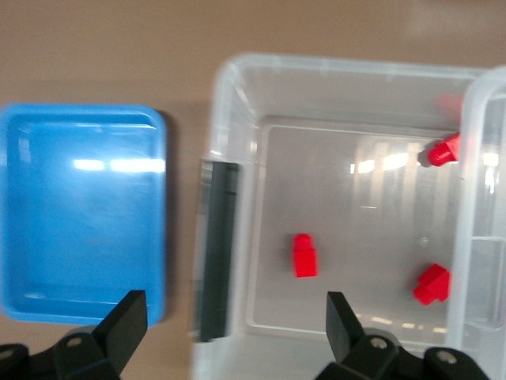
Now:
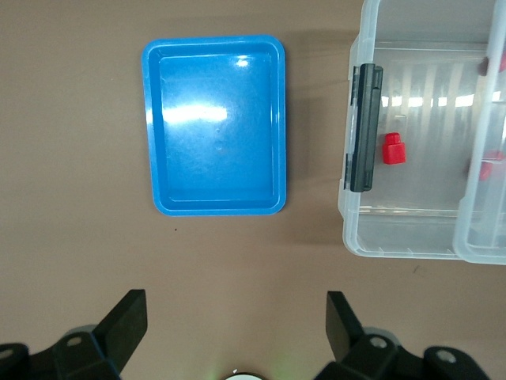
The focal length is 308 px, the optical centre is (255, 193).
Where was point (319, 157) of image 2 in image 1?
hidden
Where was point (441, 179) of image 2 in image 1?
[374, 296]
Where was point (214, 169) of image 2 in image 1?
[82, 263]
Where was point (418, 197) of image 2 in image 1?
hidden
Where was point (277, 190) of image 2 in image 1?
[153, 298]
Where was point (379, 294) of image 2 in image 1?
out of view
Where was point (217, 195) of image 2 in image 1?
[84, 296]
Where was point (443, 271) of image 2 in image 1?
out of view
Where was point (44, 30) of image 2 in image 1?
out of view
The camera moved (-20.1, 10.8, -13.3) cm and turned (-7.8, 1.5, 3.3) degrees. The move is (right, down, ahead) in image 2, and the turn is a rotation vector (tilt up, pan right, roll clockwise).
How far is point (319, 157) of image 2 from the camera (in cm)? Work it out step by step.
Same point in image 1: hidden, so can't triangulate
Depth ≈ 61.1 cm
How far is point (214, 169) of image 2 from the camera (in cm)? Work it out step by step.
Same point in image 1: (82, 263)
Lens distortion: small
Without the rotation = (82, 263) rotated by (7.8, -1.5, -3.3) degrees = (79, 231)
Disparity in x = 79 - 214 = -135 px
Pixels from centre = 79 - 255 = -176 px
Depth = (focal length × move right - pixels from centre × move ahead) / disparity = (308 × (-20.1) - (-176) × (-13.3)) / (-135) = (-6190.8 - 2340.8) / (-135) = -8531.6 / (-135) = 63.2 cm
